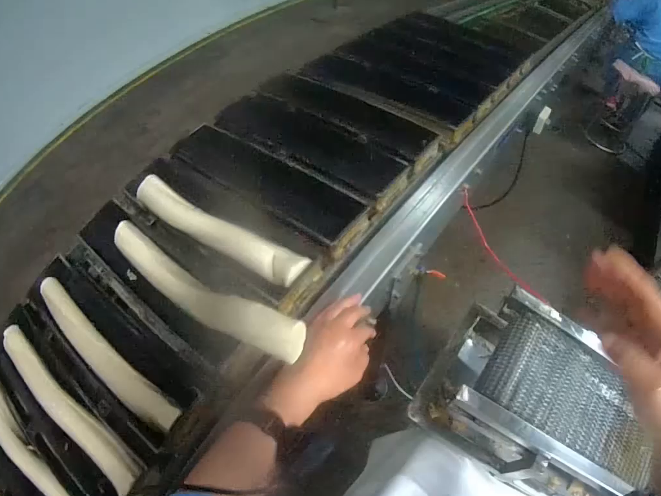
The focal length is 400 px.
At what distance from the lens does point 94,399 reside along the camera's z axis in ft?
1.362

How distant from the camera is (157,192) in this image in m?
0.622

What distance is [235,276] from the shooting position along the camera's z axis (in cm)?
49.8

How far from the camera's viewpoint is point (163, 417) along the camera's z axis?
416 millimetres

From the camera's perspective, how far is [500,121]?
0.801 m

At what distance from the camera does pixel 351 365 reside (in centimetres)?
46.8

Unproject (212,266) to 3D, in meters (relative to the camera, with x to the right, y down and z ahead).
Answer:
(-0.154, 0.020, 0.504)

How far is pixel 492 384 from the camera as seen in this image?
1.681ft

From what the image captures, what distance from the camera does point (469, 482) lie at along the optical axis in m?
0.590

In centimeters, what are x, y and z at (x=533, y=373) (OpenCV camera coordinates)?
(29.9, 18.0, 51.2)

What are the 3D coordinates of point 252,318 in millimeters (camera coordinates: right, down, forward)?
(-88, 76, 431)

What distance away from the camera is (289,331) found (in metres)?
0.426
